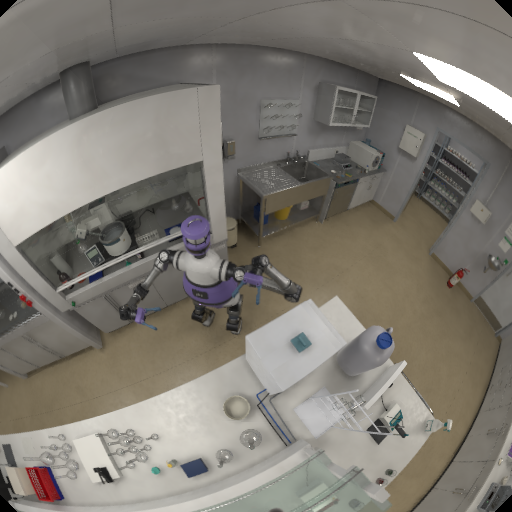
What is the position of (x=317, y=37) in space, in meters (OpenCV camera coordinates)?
(0.400, -1.422, 0.798)

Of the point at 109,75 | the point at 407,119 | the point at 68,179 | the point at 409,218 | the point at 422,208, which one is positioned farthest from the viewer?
the point at 422,208

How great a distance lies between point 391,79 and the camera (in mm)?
1908

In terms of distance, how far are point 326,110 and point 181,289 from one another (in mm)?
2892

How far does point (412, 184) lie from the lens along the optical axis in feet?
9.536

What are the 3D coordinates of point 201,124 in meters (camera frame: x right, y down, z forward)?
(-0.333, -0.804, 1.088)

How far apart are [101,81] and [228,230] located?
2.264 meters

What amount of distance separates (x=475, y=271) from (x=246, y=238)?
4079mm

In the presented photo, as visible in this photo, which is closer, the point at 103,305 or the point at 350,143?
the point at 103,305

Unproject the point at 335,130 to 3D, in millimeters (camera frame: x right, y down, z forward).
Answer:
(1310, -2068, 2883)

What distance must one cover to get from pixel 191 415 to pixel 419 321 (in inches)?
117.16

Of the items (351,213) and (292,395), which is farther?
(351,213)

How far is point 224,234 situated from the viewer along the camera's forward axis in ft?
6.273

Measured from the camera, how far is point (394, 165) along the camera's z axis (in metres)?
3.080

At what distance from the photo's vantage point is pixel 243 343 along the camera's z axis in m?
2.110

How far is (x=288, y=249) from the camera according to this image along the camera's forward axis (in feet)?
9.785

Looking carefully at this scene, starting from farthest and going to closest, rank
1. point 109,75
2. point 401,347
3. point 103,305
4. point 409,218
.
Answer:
point 409,218 → point 401,347 → point 103,305 → point 109,75

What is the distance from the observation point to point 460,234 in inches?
93.23

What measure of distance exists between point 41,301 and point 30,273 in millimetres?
300

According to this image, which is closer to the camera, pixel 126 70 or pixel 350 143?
pixel 126 70

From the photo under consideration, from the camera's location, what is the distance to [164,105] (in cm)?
88.1

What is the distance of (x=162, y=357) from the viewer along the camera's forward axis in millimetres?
1933

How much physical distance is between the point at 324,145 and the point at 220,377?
3455mm
